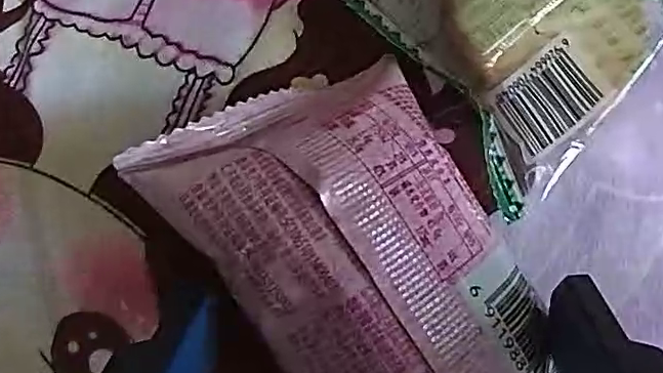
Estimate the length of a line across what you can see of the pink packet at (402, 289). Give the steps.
Actual size ≈ 4.5 cm
Opposite edges: (283, 367), (493, 230)
Size in pixels = √((493 − 283)² + (367 − 230)²) = 251 px
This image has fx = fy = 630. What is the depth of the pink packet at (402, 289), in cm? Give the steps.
Depth = focal length × actual size ÷ size in pixels = 630 × 4.5 ÷ 251 = 11.3 cm
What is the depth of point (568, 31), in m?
0.137
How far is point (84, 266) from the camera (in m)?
0.124
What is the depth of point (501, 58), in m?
0.132
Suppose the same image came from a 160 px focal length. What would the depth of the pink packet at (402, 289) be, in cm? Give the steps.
Depth = focal length × actual size ÷ size in pixels = 160 × 4.5 ÷ 251 = 2.9 cm
